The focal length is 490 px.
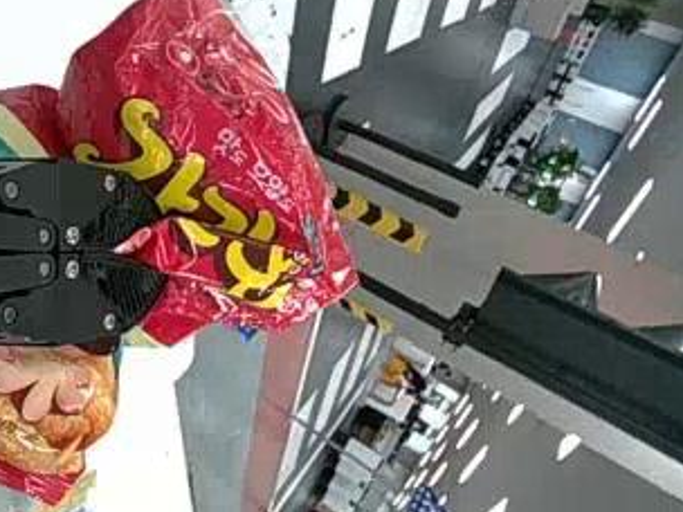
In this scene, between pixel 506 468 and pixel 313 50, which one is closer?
pixel 313 50

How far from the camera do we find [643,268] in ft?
8.679

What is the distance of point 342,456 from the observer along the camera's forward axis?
10.808 m

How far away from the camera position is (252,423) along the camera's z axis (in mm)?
4397

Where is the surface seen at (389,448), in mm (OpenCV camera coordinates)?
(1076, 4339, 11059)

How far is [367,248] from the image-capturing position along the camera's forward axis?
263.5 cm

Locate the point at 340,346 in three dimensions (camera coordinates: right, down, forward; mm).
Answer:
(-22, 1138, 6112)

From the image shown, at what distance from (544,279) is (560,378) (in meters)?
0.328

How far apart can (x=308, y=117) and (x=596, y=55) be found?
12.841m

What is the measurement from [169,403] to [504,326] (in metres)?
1.055

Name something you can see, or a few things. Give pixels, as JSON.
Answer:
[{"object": "red snack bag", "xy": [216, 153]}]

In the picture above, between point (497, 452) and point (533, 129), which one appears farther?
point (533, 129)

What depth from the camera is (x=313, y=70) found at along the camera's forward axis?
7.577ft

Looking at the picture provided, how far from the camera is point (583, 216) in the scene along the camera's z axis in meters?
11.547

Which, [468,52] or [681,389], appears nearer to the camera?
[681,389]

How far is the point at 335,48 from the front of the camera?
239.5cm

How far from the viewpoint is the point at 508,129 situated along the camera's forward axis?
10.311 metres

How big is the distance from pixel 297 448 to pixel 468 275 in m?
5.159
